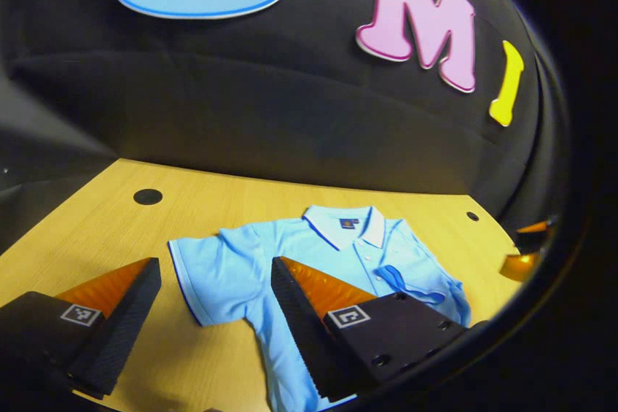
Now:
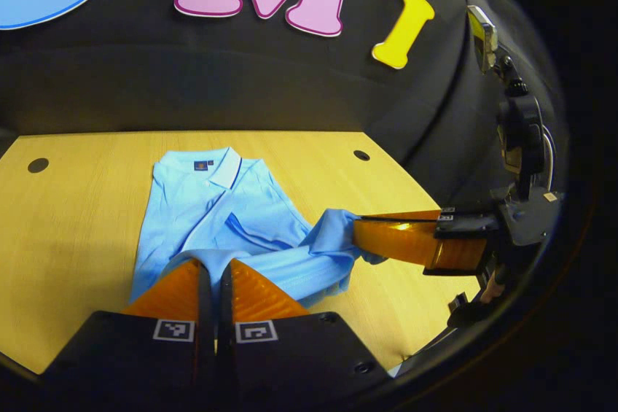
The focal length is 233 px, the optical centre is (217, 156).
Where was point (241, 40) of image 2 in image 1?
[402, 88]
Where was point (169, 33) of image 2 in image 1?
[348, 69]
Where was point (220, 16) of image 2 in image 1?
[394, 60]
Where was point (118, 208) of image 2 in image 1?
hidden
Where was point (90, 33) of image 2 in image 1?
[261, 46]
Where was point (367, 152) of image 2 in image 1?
[473, 214]
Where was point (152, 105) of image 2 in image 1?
[302, 148]
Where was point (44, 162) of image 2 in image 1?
[156, 194]
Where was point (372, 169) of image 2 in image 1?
[479, 230]
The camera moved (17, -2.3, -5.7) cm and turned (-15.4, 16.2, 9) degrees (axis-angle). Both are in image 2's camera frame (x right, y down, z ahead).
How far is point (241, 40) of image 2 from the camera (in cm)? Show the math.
Match in image 1: (402, 88)
Lens distortion: too large to triangulate
Estimated depth ≈ 38.7 cm
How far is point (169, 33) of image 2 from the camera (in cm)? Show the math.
Match in image 1: (348, 69)
Lens distortion: too large to triangulate
Estimated depth ≈ 35.1 cm
